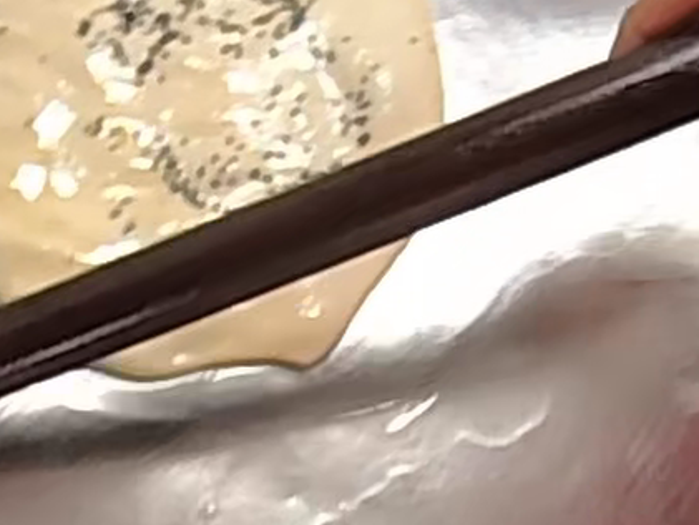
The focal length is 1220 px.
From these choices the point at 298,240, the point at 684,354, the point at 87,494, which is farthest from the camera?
the point at 684,354

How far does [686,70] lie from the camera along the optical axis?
44.9 centimetres

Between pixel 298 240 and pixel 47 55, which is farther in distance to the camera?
pixel 47 55

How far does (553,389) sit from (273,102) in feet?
0.593

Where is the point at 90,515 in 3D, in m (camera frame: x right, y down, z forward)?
(-0.108, 0.105, 0.496)

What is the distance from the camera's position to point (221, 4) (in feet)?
1.926

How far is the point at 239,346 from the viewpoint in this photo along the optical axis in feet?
1.735

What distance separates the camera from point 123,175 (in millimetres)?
545

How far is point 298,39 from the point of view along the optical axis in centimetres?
58.2

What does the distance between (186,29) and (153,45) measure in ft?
0.059

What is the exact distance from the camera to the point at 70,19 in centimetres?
57.3

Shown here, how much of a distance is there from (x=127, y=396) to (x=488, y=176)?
18.4 centimetres

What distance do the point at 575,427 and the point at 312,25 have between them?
0.722ft

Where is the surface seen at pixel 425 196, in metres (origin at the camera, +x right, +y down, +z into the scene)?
(0.027, -0.023, 0.453)

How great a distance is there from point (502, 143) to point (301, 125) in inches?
5.54

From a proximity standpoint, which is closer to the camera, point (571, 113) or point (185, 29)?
point (571, 113)

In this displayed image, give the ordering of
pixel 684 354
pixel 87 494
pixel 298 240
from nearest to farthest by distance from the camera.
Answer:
pixel 298 240 → pixel 87 494 → pixel 684 354

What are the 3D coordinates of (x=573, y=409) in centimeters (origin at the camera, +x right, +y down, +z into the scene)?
(9.8, 6.5, 54.8)

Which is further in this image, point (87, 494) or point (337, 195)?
point (87, 494)

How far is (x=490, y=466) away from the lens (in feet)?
1.756

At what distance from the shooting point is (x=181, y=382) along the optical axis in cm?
52.5

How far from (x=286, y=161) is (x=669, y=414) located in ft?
0.667

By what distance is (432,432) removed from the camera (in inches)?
21.00
